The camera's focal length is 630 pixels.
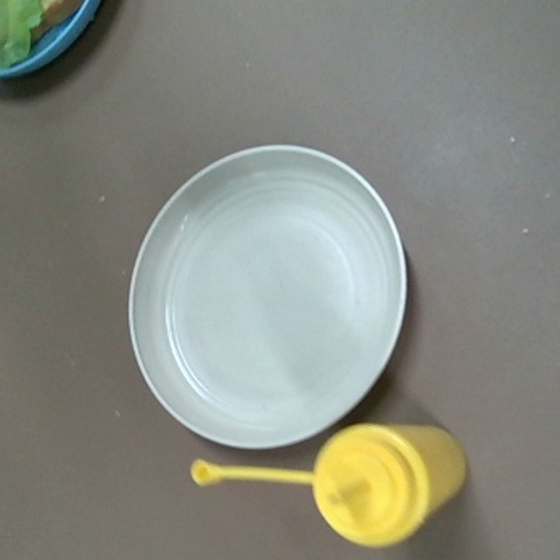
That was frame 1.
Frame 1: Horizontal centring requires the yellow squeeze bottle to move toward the left.
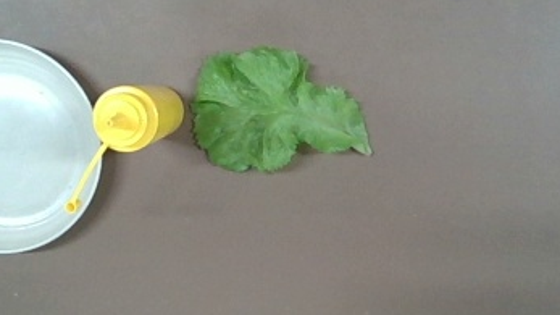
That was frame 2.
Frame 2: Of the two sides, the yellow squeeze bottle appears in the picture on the left.
